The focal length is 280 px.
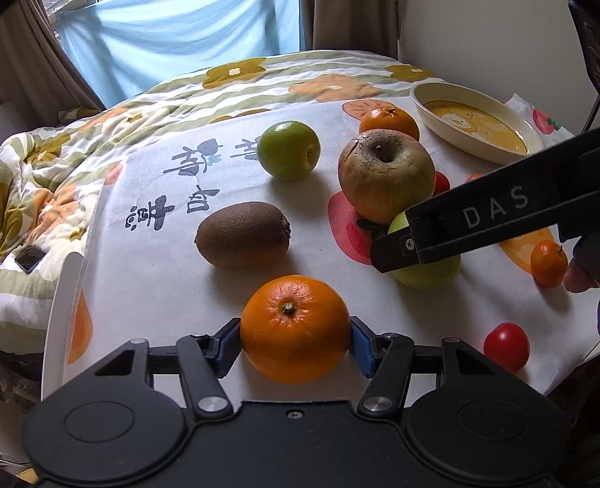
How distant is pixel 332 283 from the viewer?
0.187 metres

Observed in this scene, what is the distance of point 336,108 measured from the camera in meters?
0.335

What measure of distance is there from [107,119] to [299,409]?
1.206 metres

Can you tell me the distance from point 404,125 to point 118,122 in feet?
3.351

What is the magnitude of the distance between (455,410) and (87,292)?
0.256m

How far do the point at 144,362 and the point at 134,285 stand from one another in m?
0.142

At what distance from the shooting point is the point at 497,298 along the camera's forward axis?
166 millimetres

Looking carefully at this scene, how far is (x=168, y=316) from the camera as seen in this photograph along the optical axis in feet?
0.591

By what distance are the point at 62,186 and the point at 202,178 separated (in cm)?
79.9

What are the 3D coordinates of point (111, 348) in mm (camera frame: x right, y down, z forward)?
(-135, 64, 166)

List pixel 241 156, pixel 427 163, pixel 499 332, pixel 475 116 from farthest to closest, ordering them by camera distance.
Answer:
pixel 475 116, pixel 241 156, pixel 427 163, pixel 499 332

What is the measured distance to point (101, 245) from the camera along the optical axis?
0.729 ft

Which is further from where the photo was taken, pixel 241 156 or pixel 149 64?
pixel 149 64

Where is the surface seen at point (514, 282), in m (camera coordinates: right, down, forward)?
(0.173, 0.017, 0.172)

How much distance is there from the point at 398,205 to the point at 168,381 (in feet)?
0.610

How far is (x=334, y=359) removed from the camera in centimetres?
13.1

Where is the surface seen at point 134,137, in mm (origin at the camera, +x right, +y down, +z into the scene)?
(-525, -400, 737)

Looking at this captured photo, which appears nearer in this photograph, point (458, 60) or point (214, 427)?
point (214, 427)

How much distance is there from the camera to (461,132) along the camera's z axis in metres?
0.234

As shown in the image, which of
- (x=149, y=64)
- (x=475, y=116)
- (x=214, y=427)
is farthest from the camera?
(x=149, y=64)

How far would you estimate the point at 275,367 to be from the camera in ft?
0.418

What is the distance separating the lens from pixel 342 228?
0.700 ft

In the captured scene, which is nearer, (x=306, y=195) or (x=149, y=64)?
(x=306, y=195)
